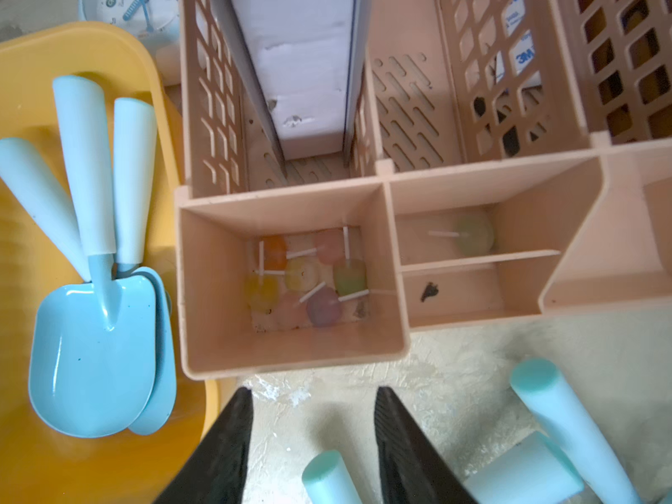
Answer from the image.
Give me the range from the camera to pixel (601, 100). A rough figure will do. Depth: 20 centimetres.
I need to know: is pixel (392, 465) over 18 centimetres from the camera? no
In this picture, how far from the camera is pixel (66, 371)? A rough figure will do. It's about 16 centimetres away.
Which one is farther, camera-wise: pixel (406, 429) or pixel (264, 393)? Pixel (264, 393) is more distant.
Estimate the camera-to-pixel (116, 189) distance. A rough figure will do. 17 centimetres or so.
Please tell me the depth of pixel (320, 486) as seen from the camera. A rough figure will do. 16 centimetres or so.
